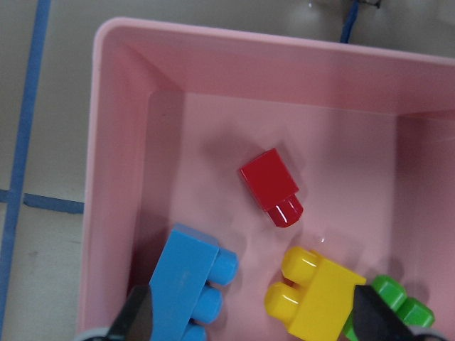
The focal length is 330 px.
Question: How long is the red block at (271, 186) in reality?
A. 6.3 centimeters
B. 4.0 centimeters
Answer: A.

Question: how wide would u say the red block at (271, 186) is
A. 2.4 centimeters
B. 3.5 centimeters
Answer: B.

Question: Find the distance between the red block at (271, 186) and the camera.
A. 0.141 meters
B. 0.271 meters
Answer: B.

